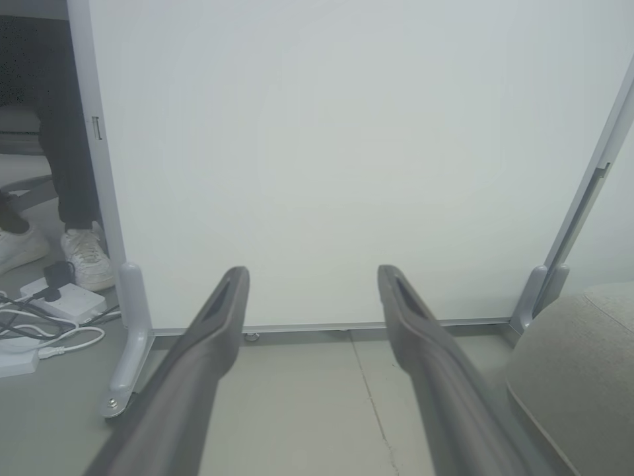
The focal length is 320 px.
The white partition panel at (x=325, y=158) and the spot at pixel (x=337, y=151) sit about 26 millimeters from each other.
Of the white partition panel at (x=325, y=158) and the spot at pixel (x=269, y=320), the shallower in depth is the white partition panel at (x=325, y=158).
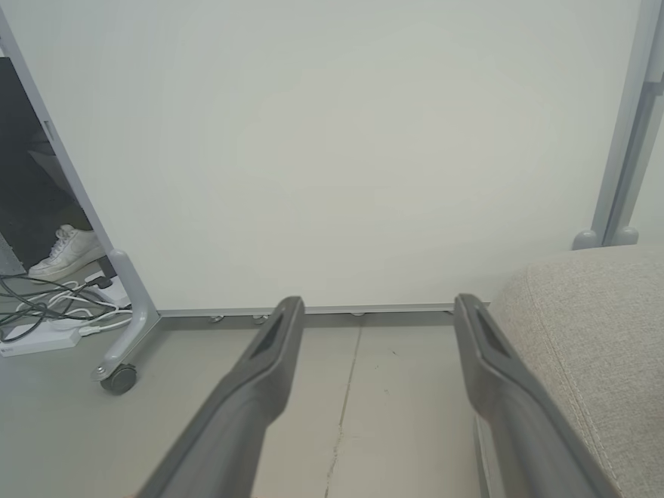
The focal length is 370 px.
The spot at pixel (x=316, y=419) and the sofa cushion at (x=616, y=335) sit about 545 millimeters from each other.
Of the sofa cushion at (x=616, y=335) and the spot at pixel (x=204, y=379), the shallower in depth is the sofa cushion at (x=616, y=335).
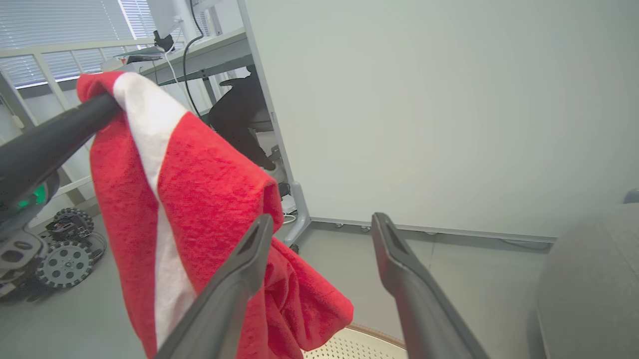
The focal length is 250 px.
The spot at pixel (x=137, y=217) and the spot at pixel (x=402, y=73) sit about 678 millimeters from each other.
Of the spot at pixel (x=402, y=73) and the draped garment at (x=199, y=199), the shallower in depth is the draped garment at (x=199, y=199).
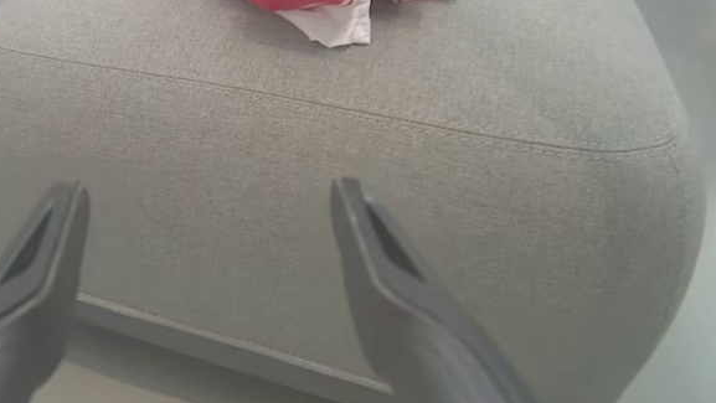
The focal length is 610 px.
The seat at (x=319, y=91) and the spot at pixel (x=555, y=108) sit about 145 millimeters from each other.
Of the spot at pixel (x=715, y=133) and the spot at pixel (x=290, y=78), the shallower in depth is the spot at pixel (x=290, y=78).
